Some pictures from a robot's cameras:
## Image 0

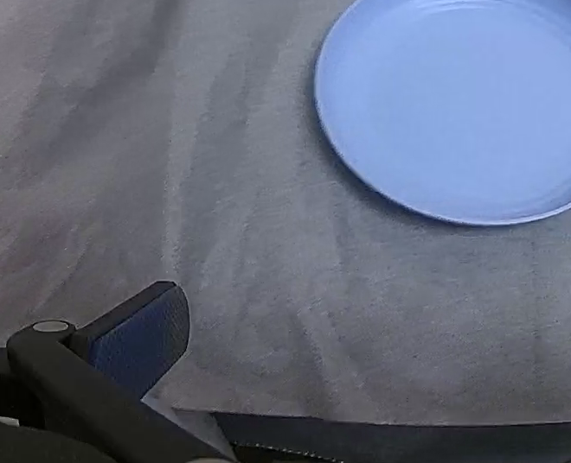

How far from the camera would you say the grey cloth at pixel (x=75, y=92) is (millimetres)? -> 318 millimeters.
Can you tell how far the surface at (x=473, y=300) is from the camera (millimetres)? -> 326 millimeters.
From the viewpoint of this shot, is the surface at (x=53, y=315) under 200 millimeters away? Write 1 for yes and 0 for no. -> 0
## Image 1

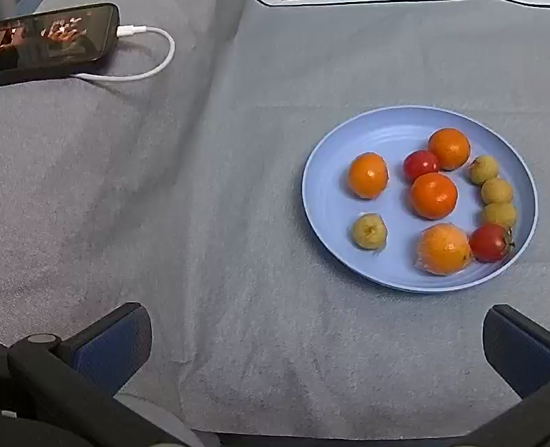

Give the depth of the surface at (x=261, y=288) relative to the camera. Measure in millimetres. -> 386 millimeters.
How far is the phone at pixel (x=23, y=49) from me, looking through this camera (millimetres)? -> 332 millimeters.
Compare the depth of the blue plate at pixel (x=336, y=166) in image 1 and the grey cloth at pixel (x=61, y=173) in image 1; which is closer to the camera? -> The grey cloth.
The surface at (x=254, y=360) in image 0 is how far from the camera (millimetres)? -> 338 millimeters.
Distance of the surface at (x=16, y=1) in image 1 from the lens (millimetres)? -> 806 millimeters.
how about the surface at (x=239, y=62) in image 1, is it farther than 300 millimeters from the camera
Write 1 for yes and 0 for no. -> 1
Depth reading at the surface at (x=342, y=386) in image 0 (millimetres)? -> 326 millimeters.
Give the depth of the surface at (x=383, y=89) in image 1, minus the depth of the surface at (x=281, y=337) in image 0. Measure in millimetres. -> 170 millimeters.
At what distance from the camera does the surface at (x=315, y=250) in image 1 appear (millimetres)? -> 398 millimeters.
